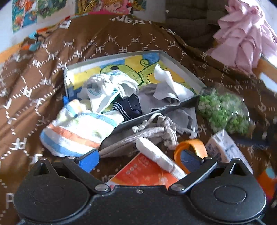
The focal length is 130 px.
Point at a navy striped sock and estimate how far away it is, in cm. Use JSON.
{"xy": [128, 107], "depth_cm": 25.8}
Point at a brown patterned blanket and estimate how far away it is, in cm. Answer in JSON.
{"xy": [51, 57], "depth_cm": 31.2}
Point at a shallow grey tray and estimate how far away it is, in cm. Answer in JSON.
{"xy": [182, 68], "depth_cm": 38.7}
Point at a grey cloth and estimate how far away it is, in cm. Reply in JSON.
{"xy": [161, 96], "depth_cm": 27.9}
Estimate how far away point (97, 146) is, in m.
0.193
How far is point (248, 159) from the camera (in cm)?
20.0
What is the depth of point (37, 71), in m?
0.264
